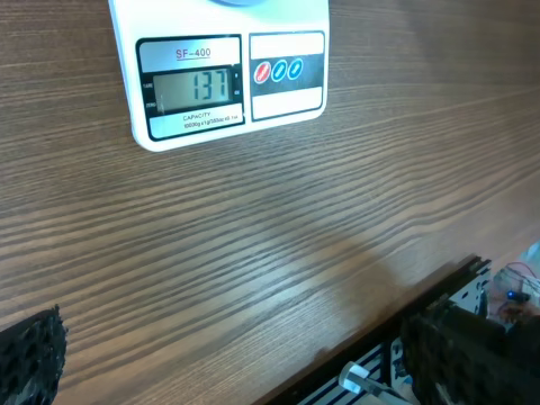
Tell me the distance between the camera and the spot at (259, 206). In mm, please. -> 283 millimeters
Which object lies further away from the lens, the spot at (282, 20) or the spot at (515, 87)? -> the spot at (515, 87)
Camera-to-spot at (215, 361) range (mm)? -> 286 millimeters
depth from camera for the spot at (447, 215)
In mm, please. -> 472 millimeters
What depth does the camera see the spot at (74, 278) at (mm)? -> 207 millimeters
